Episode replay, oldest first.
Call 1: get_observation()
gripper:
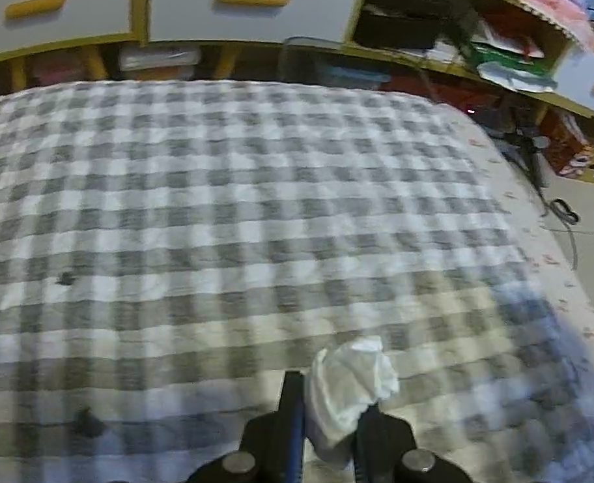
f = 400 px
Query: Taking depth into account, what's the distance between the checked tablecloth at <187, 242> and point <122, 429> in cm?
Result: around 11.8 cm
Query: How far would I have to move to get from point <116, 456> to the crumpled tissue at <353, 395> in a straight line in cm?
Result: around 13.4 cm
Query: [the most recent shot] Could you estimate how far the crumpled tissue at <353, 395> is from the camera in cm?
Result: around 9.8 cm
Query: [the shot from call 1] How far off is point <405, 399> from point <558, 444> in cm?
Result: around 11.8 cm
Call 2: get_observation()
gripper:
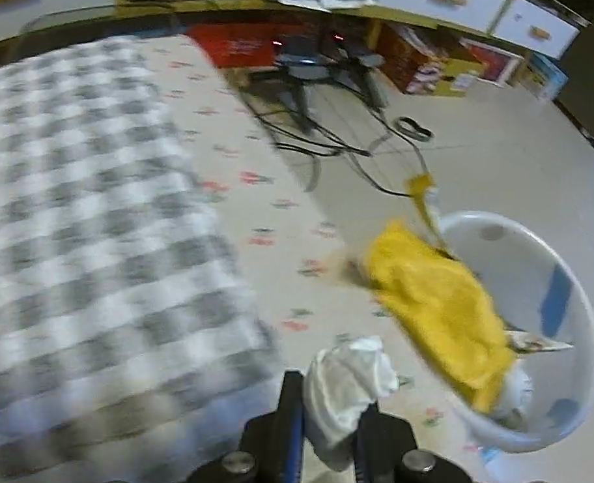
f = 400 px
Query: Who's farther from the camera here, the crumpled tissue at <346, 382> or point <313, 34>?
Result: point <313, 34>
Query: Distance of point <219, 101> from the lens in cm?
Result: around 29.8 cm
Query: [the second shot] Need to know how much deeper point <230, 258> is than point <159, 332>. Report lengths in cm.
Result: around 3.4 cm
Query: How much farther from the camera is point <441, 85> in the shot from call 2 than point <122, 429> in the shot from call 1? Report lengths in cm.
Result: 86.6 cm
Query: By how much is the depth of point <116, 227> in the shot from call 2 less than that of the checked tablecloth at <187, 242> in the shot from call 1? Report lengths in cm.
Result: 3.9 cm
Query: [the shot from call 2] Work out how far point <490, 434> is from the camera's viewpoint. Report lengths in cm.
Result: around 19.5 cm
